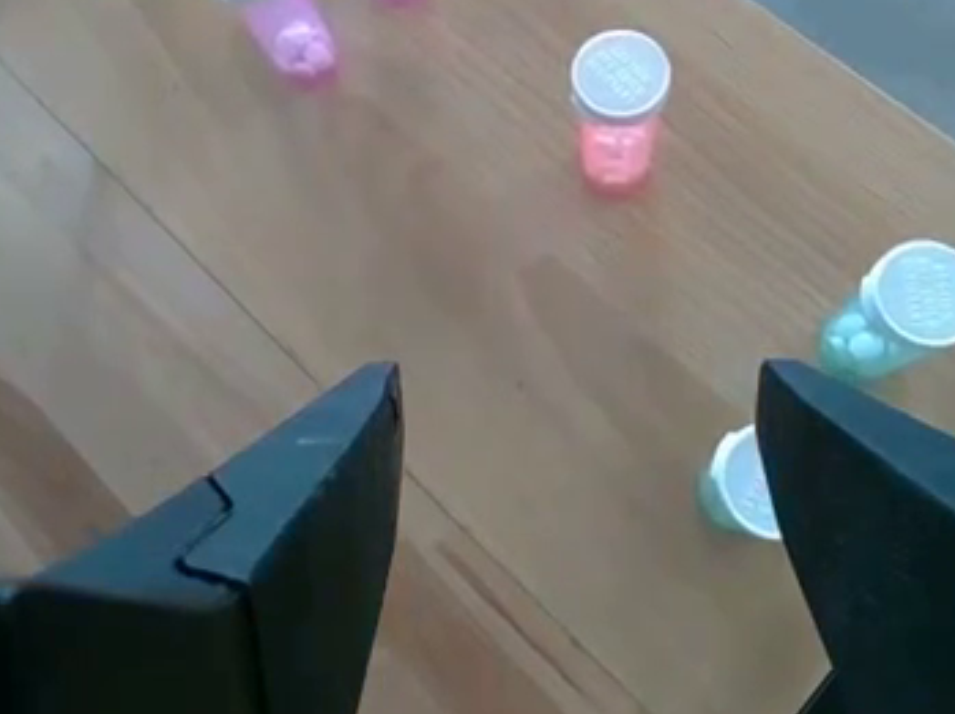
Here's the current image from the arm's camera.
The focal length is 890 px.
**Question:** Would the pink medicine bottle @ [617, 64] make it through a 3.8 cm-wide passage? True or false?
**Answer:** true

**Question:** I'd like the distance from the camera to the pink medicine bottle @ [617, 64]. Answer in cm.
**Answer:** Estimated at 23.8 cm.

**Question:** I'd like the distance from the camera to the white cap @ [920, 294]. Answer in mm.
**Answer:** 212 mm or so.

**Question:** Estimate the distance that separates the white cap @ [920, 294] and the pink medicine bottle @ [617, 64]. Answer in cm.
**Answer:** 9.6 cm

